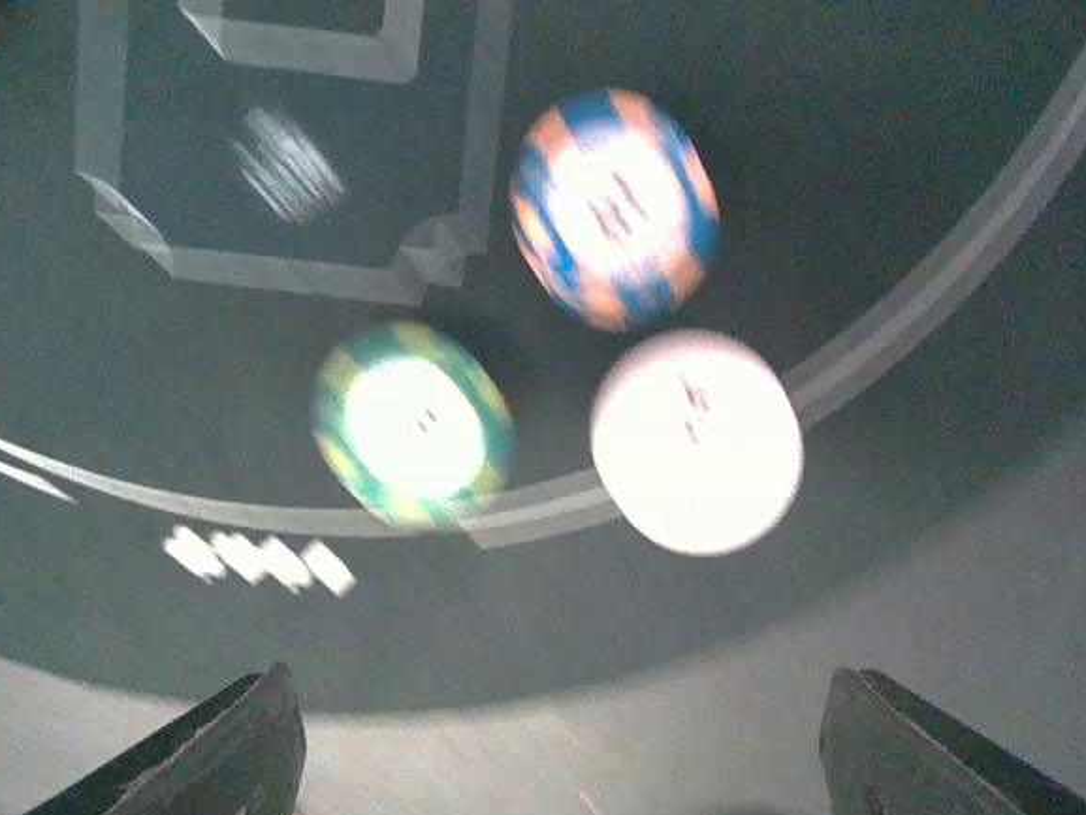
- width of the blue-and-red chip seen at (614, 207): 0.043 m.
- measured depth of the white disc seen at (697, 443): 0.175 m.
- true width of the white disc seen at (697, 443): 0.047 m.
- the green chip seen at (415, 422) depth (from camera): 0.162 m.
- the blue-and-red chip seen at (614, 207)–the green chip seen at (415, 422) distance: 0.063 m.
